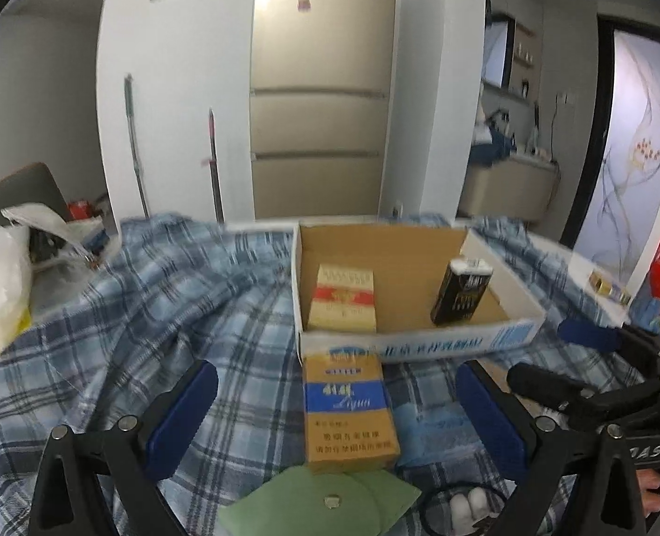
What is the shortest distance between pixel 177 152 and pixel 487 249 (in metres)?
1.55

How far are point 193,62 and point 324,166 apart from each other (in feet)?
3.14

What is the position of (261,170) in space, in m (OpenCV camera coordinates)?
(-0.259, -0.367, 1.021)

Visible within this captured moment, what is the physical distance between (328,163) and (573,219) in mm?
1751

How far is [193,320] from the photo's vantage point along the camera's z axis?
0.771 feet

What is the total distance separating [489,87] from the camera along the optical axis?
1403 millimetres

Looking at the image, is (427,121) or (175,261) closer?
(175,261)

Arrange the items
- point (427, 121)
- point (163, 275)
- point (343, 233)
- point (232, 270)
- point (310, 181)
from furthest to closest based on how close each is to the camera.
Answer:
point (427, 121)
point (310, 181)
point (343, 233)
point (232, 270)
point (163, 275)

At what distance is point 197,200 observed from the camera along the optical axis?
4.900 feet

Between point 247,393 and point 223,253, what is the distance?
0.21m

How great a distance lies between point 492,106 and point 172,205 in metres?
2.14

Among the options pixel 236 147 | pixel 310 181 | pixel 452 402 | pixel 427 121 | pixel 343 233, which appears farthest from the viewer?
pixel 236 147

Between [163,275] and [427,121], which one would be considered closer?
[163,275]

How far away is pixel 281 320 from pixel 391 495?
0.18 meters

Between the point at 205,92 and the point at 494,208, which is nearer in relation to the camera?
the point at 205,92

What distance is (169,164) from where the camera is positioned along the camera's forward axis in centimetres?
133.9

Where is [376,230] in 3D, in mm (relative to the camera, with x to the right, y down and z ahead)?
(59, -47, 358)

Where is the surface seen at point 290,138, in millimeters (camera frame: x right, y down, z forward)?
(-146, -479, 977)

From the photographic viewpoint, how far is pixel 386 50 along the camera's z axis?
32.89 inches

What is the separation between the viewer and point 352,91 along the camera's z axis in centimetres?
91.5

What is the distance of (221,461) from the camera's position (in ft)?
0.48

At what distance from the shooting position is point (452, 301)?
0.25 meters

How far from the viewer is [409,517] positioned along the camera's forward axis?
118 millimetres
